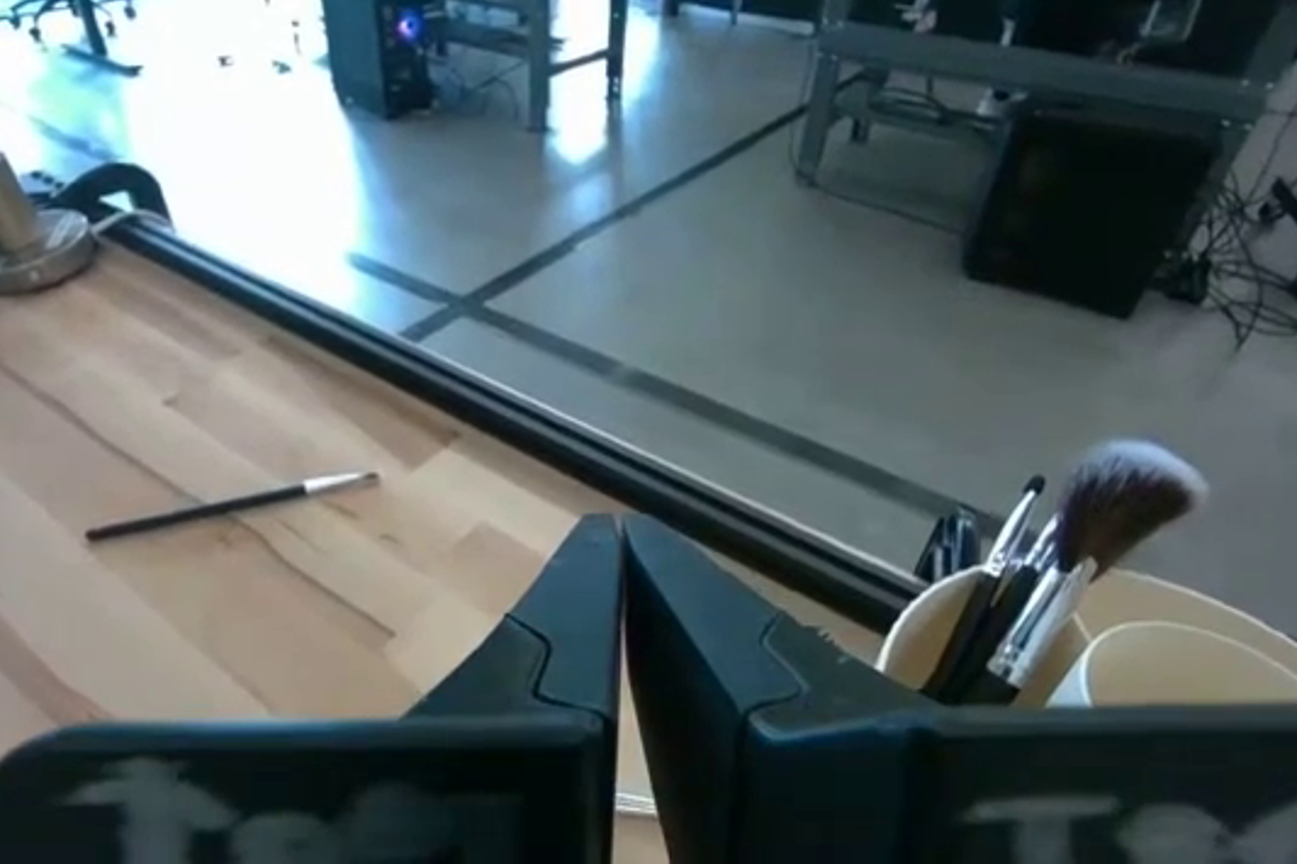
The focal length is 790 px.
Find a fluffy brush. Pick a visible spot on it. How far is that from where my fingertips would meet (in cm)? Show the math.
Where the fingertips would meet: at (634, 552), depth ≈ 10.9 cm
Fluffy brush: at (1137, 487), depth ≈ 21.6 cm
Ahead = object depth − fingertip depth = 21.6 − 10.9 = 10.7 cm
Right of the fingertips ≈ 15.0 cm
Down from the fingertips ≈ 0.1 cm
Distance = √(ahead² + right² + down²) = √(10.7² + 15.0² + 0.1²) = 18.4 cm
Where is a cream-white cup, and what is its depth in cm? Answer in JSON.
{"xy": [1154, 665], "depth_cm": 20.6}
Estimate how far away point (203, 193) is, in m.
2.75
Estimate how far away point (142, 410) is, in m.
0.46
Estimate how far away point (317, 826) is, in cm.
3.4
